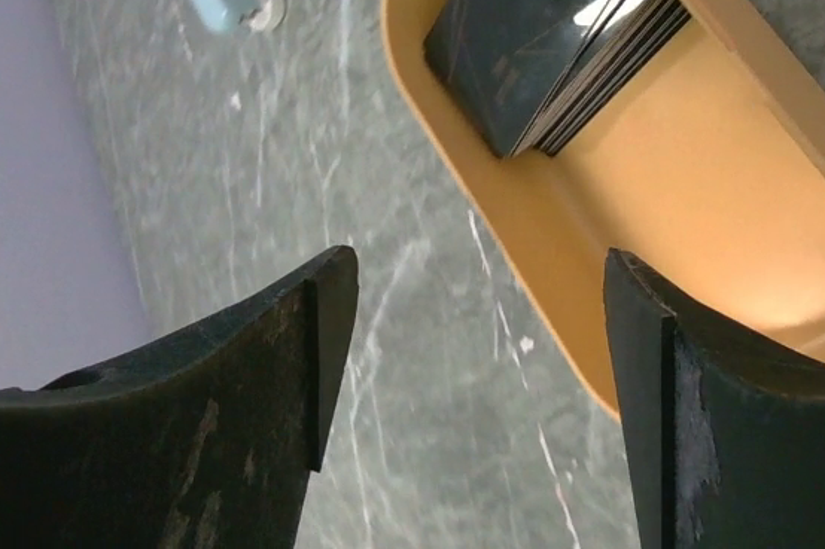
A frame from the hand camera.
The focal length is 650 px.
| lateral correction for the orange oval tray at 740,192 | Right |
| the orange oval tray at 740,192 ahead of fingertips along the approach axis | 0.04 metres |
